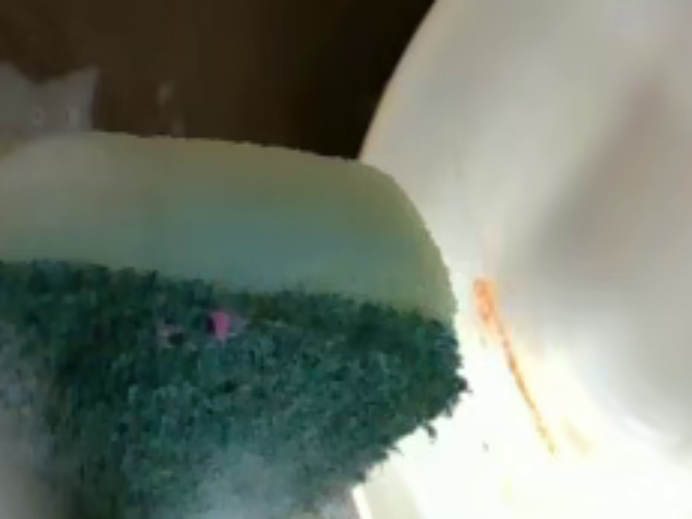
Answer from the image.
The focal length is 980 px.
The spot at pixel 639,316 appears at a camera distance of 20.8 cm.
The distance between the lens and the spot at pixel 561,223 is 19.8 cm.
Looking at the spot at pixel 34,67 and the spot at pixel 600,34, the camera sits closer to the spot at pixel 34,67.
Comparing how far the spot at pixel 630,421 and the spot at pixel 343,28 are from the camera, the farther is the spot at pixel 630,421.
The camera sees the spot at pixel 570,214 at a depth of 19.9 cm.
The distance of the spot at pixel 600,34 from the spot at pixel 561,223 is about 3.6 cm.
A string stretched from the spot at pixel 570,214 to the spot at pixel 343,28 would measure 5.7 cm.
